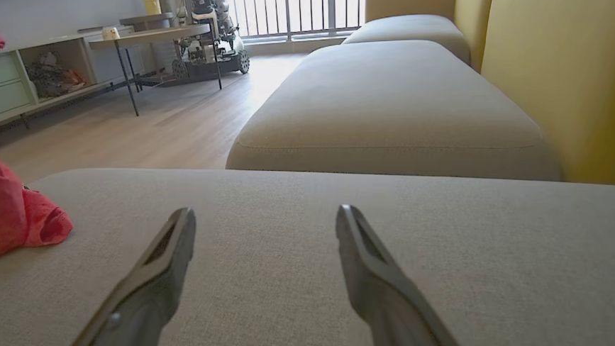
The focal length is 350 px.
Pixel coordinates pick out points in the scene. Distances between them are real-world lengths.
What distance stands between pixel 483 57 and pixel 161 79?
84.76 inches

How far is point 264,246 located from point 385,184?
15.6 centimetres

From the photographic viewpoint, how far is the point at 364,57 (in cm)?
116.6

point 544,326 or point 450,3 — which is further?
point 450,3

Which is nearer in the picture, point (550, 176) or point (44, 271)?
point (44, 271)

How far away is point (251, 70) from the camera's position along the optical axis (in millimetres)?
2767

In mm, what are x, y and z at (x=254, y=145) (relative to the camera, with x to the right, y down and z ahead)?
(-99, -51, 653)

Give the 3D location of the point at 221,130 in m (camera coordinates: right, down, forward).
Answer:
(-0.406, -0.204, 1.642)

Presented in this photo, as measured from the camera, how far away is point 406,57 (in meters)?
1.106

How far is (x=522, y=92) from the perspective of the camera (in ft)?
2.729

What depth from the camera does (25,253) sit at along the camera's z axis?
30.1 cm

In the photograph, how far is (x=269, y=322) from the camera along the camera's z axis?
228 mm

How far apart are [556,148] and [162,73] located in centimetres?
272.9

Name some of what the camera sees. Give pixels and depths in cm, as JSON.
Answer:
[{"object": "yellow backrest", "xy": [599, 38], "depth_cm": 52.1}]

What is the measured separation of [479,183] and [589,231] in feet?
0.321

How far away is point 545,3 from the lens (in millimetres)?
743

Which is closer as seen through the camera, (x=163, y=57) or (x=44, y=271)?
(x=44, y=271)

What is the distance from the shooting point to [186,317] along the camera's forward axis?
23.3cm
